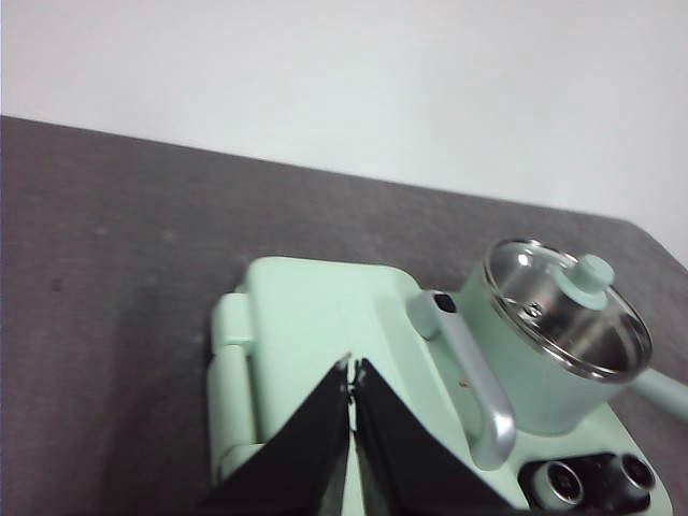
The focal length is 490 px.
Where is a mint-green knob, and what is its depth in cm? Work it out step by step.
Pixel: (584, 282)
Edge pixels: (570, 298), (607, 262)
Span in the image = √((607 − 570)² + (298 − 262)²) = 52 px
True span ≈ 4.4 cm
Depth = focal length × true span ÷ span in the image = 490 × 4.4 ÷ 52 = 41.5 cm
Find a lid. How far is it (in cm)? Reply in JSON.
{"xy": [557, 298], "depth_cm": 40.7}
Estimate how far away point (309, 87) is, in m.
0.668
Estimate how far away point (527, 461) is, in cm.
38.9
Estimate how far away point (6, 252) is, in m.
0.438
